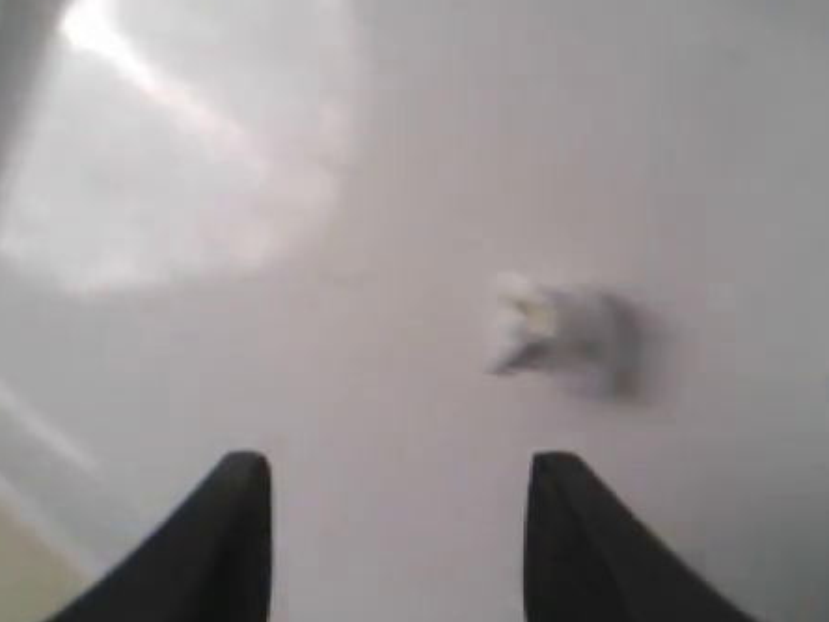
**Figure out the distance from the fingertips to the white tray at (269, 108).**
The white tray at (269, 108) is 0.088 m away.

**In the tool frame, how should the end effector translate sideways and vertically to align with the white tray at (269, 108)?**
Move 0.025 m left and 0.040 m up.

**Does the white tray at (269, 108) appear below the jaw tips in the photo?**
No.

